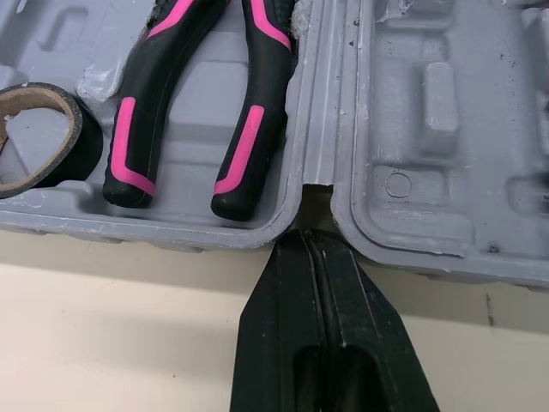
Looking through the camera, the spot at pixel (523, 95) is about 10 cm away.
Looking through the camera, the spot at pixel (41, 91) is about 11 cm away.
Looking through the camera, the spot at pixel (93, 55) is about 11 cm away.
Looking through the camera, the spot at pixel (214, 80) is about 11 cm away.
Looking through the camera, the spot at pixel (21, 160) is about 11 cm away.
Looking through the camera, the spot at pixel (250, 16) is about 11 cm away.
